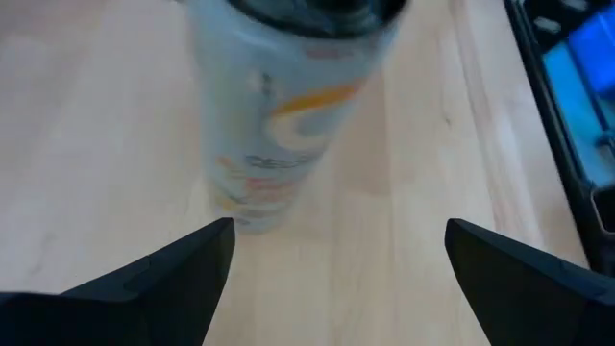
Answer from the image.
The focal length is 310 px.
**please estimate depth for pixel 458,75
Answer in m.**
Approx. 0.322 m

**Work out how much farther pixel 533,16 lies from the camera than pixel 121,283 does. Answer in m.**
Approx. 0.477 m

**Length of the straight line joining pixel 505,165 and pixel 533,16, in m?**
Approx. 0.427 m

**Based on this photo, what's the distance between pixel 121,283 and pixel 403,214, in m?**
Approx. 0.203 m

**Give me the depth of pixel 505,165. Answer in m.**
Approx. 0.285 m

